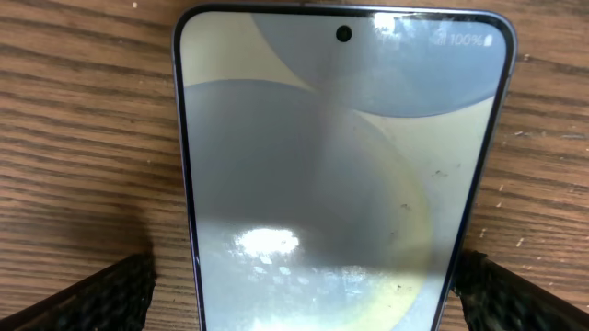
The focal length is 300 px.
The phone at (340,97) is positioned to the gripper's right.
